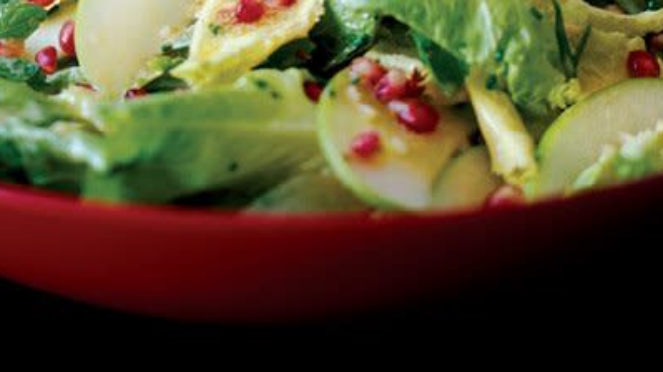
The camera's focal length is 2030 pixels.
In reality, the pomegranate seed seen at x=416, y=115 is 0.3 inches wide.
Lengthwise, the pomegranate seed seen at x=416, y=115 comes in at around 0.6 inches.
